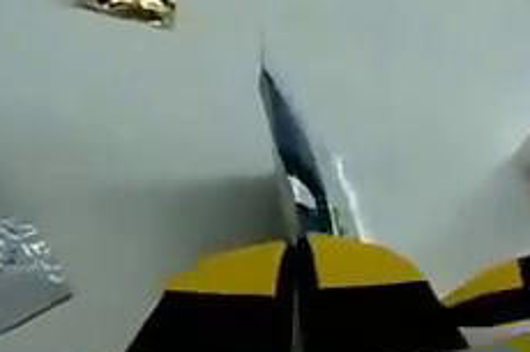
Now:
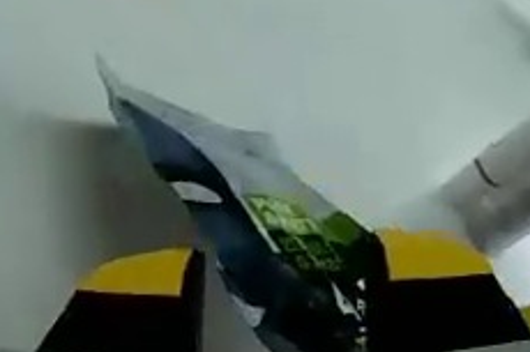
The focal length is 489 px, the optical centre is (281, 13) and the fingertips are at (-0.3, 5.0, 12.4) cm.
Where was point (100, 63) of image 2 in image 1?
[181, 98]
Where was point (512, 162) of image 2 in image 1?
out of view
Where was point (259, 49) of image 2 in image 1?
[321, 59]
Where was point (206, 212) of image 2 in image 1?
[306, 214]
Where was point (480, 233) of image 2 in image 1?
out of view
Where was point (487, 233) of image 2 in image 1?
out of view
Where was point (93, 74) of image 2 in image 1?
[176, 110]
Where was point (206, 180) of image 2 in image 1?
[307, 181]
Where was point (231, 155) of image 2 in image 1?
[317, 155]
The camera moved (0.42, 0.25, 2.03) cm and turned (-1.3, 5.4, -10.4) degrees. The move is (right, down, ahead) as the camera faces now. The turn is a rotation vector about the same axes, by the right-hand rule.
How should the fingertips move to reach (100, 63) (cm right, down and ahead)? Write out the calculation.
Same point in image 1: (181, 98)
Lens distortion: too large to triangulate
Depth ~ 20.5 cm
Right of the camera ~ -8.0 cm
Down from the camera ~ 2.2 cm
Offset = (right, down, depth) - fingertips = (-8.0, 2.2, 20.5) - (-0.3, 5.0, 12.4) = (-7.7, -2.8, 8.1) cm
Would the fingertips close on that exact spot? no
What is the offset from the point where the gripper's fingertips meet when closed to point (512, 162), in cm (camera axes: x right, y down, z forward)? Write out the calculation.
Same point in image 1: out of view, so can't triangulate
Depth ~ 28.8 cm
Right of the camera ~ 15.4 cm
Down from the camera ~ 9.9 cm
Offset = (right, down, depth) - fingertips = (15.4, 9.9, 28.8) - (-0.3, 5.0, 12.4) = (15.7, 4.9, 16.4) cm
Would the fingertips close on that exact spot? no
